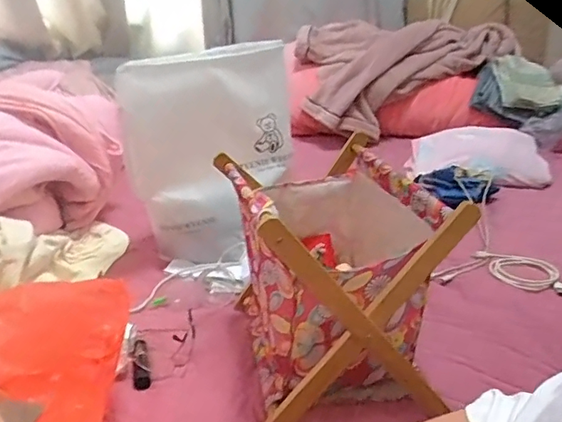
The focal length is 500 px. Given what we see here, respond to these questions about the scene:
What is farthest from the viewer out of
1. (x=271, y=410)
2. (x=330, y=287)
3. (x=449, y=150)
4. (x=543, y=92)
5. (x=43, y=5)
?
(x=43, y=5)

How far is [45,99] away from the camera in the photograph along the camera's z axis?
0.96 metres

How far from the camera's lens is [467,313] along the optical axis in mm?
685

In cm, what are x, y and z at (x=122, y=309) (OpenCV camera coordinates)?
(-17.2, 10.7, 54.4)

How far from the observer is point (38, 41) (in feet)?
6.03

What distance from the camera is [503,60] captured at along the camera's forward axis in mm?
1377

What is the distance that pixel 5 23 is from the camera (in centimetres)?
179.6

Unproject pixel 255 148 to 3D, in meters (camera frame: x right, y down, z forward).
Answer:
(-0.045, -0.109, 0.875)

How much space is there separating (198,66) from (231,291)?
36.4cm

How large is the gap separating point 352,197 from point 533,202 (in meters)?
0.56

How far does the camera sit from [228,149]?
2.845ft

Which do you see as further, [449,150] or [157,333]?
[449,150]

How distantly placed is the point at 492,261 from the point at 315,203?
0.31 m

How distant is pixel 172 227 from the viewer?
838mm

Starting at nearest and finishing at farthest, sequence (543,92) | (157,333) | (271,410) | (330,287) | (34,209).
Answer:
(330,287), (271,410), (157,333), (34,209), (543,92)

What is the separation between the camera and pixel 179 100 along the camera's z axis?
0.82 m

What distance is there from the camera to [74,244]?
0.96m

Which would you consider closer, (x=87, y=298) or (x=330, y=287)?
(x=330, y=287)

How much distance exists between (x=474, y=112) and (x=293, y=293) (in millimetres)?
989

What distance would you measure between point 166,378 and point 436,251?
35.8cm

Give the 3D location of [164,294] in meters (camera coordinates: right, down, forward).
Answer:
(-0.181, 0.130, 0.774)

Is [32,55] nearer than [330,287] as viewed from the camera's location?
No

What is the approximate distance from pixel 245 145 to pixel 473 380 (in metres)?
0.51
